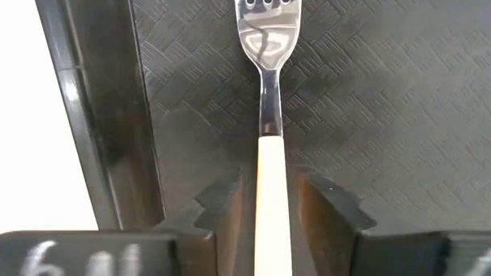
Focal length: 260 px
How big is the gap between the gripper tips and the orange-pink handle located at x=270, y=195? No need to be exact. Around 1 centimetre.
